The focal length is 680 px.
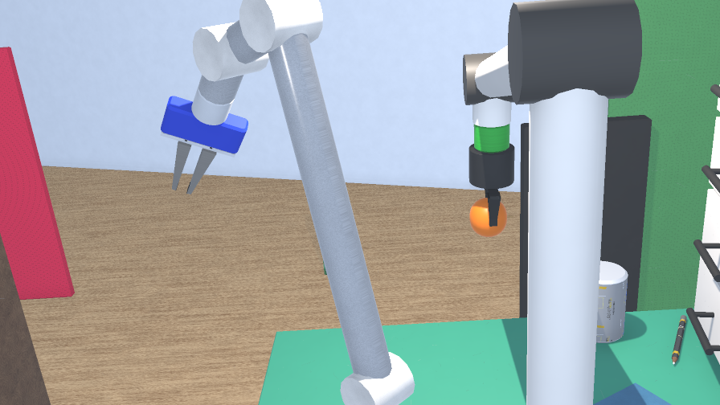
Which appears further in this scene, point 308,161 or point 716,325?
point 716,325

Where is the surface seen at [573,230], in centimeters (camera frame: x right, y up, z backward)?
(17.2, -2.2, -55.0)

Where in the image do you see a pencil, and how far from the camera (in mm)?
(679, 338), 1045 mm

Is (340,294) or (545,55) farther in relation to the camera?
(340,294)

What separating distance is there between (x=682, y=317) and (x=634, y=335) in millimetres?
91

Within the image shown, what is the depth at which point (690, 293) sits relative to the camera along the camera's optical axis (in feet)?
7.557

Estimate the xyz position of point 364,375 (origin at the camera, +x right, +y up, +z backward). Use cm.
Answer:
(0.5, -20.0, -79.0)

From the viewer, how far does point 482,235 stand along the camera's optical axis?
1.146 m

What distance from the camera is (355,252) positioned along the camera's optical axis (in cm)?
76.6

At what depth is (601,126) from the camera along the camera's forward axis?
528mm

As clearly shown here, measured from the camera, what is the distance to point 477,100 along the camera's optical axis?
104.8cm

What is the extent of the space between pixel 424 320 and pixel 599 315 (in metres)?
1.446

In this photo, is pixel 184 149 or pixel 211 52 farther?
pixel 184 149

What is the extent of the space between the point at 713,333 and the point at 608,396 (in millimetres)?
206

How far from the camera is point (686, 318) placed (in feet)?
3.610

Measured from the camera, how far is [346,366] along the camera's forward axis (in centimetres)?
106.1

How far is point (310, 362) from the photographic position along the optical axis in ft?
3.539

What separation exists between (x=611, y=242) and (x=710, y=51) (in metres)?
0.631
